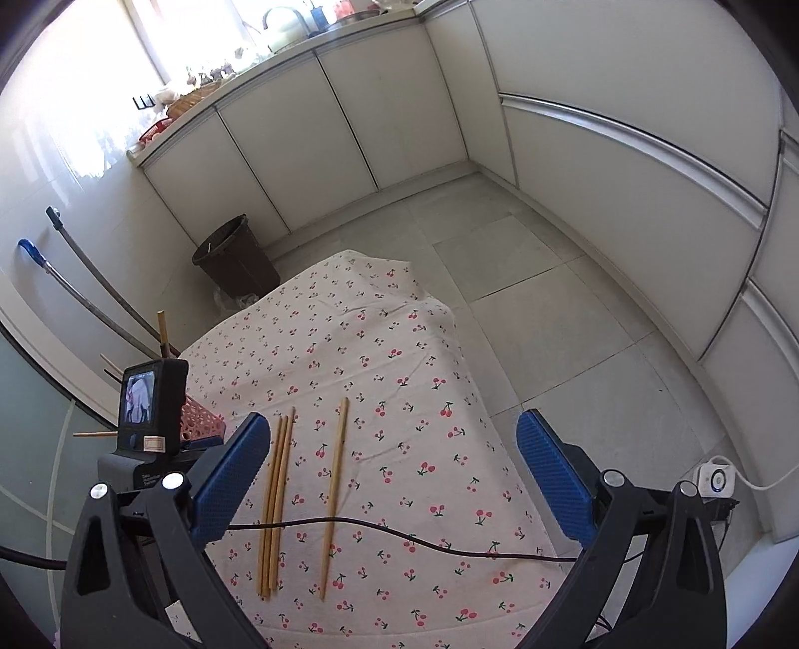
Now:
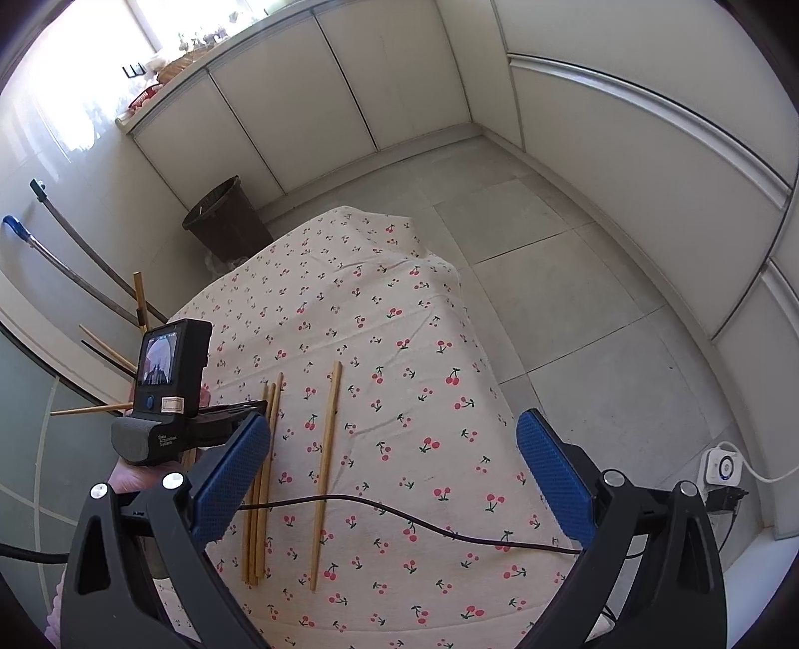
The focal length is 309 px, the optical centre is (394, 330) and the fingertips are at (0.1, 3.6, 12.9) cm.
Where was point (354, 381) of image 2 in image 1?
[359, 414]
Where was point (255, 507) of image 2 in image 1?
[270, 526]
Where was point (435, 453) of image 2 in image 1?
[431, 476]
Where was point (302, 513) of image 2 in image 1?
[313, 530]
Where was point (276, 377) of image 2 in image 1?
[289, 411]
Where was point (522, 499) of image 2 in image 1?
[508, 514]
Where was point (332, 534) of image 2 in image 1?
[340, 548]
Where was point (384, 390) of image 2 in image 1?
[386, 422]
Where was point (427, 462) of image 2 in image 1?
[424, 483]
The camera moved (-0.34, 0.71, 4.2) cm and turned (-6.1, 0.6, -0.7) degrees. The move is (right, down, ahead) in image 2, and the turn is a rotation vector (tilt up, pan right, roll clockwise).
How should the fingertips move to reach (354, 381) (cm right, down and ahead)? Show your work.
Same point in image 1: (359, 414)
Lens distortion: small
Without the rotation = (359, 414) rotated by (6.1, -0.6, 0.7) degrees = (356, 379)
Disparity in x = 356 - 354 = 2 px, too small to triangulate
Estimated depth: about 31.2 cm
Right of the camera = (x - centre x) * depth / focal length = (354 - 394) * 31.2 / 309 = -4.0 cm
Down from the camera = (y - centre y) * depth / focal length = (381 - 330) * 31.2 / 309 = 5.1 cm
From the fingertips = (right, down, depth) - fingertips = (-4.0, 5.1, 31.2) - (0.1, 3.6, 12.9) = (-4.1, 1.5, 18.3) cm
Between the fingers? no
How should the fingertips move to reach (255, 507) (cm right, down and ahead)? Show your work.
Same point in image 1: (270, 526)
Lens distortion: too large to triangulate
Estimated depth: about 26.1 cm
Right of the camera: about -14.6 cm
Down from the camera: about 18.6 cm
From the fingertips = (right, down, depth) - fingertips = (-14.6, 18.6, 26.1) - (0.1, 3.6, 12.9) = (-14.7, 15.0, 13.2) cm
Between the fingers? no
